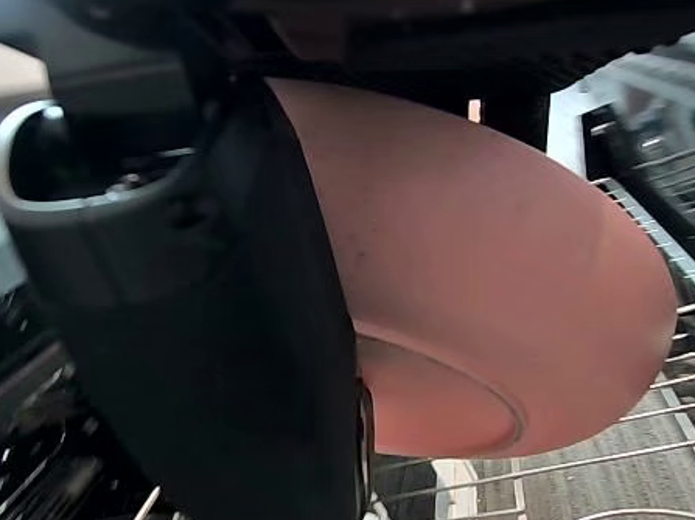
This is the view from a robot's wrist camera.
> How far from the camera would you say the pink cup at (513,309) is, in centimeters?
8.2 cm.
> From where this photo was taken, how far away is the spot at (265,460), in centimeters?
6.8 cm.
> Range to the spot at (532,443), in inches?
4.0 in.
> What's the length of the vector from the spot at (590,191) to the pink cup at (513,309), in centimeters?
2.5 cm.
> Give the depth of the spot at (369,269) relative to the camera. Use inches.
3.1 in.
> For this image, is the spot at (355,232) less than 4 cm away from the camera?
No.
